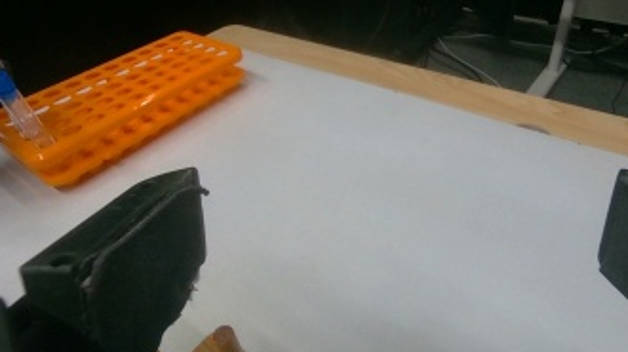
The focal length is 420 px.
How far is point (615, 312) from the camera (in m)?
0.261
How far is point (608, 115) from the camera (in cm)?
45.2
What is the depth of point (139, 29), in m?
1.168
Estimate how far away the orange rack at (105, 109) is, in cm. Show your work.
True size ≈ 23.5 cm
Opposite edges: (15, 155), (240, 57)
Size in pixels = √((240 - 15)² + (155 - 57)²) = 245 px
Distance = focal length × true size / size in pixels = 420 × 23.5 / 245 = 40.3 cm
